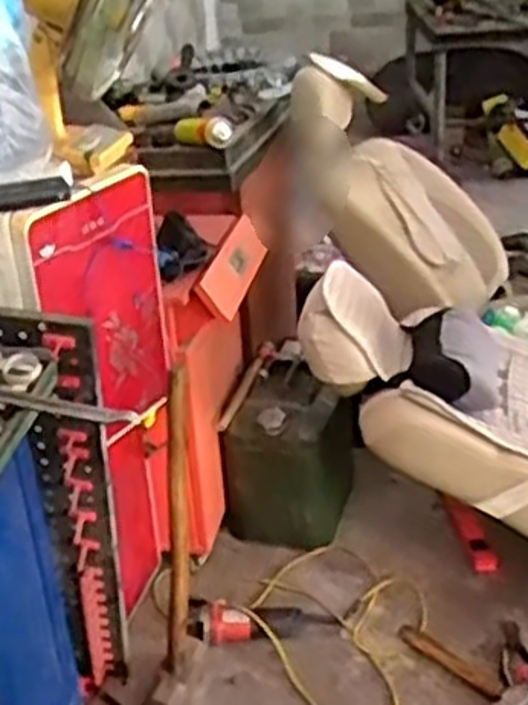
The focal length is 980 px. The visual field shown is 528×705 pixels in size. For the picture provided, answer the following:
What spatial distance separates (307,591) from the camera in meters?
2.088

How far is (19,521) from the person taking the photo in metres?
1.483

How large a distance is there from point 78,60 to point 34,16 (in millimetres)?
129

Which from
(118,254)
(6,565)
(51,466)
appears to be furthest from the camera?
(118,254)

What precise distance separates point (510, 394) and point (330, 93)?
3.556 feet

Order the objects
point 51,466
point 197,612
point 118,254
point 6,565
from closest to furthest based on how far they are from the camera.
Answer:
point 6,565 → point 51,466 → point 118,254 → point 197,612

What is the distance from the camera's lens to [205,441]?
2.088m

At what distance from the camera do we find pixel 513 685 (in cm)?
175.9

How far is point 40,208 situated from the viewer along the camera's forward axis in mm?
1584

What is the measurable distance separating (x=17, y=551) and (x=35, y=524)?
7.5cm

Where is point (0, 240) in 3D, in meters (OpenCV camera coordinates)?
(-0.429, -0.182, 1.580)

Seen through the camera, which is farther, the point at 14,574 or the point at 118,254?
the point at 118,254

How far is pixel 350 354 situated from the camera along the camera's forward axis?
1.912 metres

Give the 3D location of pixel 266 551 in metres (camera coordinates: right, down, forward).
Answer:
(0.005, 0.461, 2.238)

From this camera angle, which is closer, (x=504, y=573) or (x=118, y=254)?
(x=118, y=254)

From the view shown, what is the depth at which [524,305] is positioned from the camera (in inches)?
100.85

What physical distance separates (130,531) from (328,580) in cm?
44.3

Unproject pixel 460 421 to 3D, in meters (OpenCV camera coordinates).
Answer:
(0.351, 0.126, 1.769)

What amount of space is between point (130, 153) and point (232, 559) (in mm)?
973

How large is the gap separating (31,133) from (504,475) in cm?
101.9

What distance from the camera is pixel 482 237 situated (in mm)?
2850

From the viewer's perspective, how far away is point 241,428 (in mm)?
2174

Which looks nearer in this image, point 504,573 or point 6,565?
point 6,565
